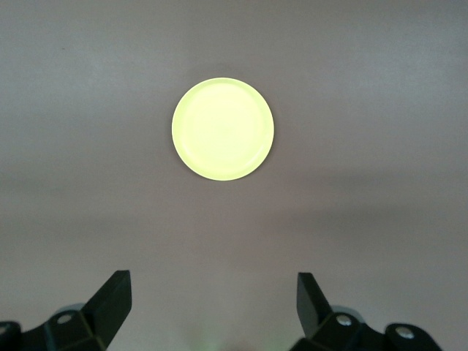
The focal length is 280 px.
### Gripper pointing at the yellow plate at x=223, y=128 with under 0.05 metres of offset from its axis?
No

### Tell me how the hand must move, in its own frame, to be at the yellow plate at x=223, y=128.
Left: 0.009 metres, up: 0.107 metres and forward: 0.378 metres

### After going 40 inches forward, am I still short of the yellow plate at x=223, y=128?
No

